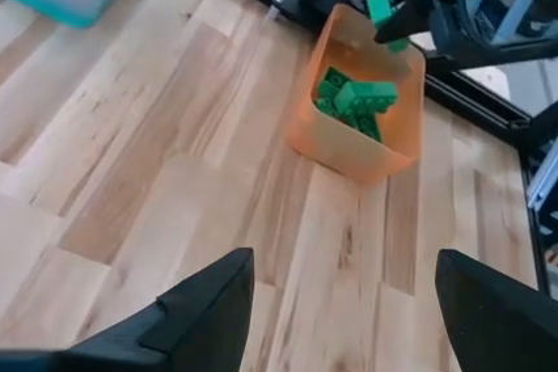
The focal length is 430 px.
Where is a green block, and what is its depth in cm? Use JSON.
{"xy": [366, 98], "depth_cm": 44.7}
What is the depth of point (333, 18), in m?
0.480
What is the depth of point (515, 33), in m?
0.382
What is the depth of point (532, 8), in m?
0.352
